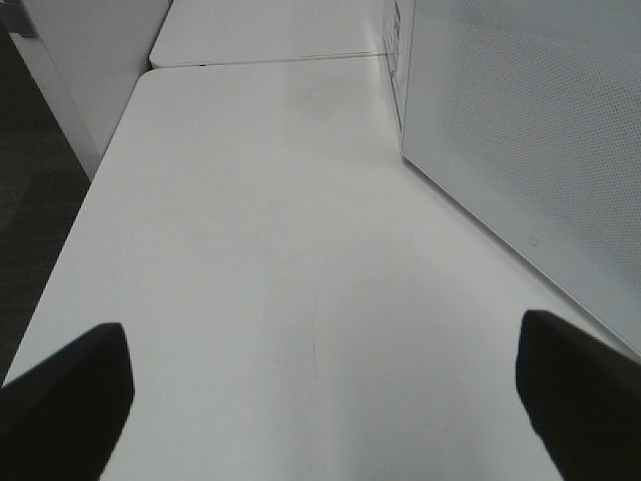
> Pick the nearer of point (178, 60) and point (74, 182).
(a) point (74, 182) (b) point (178, 60)
(b)
> At what distance from the camera does point (388, 401) appear?
(a) 69.9 cm (b) 37.3 cm
(b)
> Estimate depth: point (402, 138).
(a) 54.5 cm (b) 24.8 cm
(a)
> the depth at point (96, 70)?
(a) 61.0 cm (b) 40.9 cm
(a)
> Who's closer to the camera, point (183, 142) or point (126, 286)?
(a) point (183, 142) (b) point (126, 286)
(b)
> Using depth, how far is point (96, 70) from point (178, 60)?
(a) 26.2 cm (b) 16.6 cm
(b)
> distance from point (183, 142) to point (126, 286)?
(a) 10.3 cm (b) 93.6 cm (c) 21.5 cm (d) 44.9 cm
(c)
> Distance of point (74, 182) relative to point (402, 138)?
(a) 718.9 cm (b) 331.2 cm (c) 152.6 cm (d) 1560.6 cm
(c)
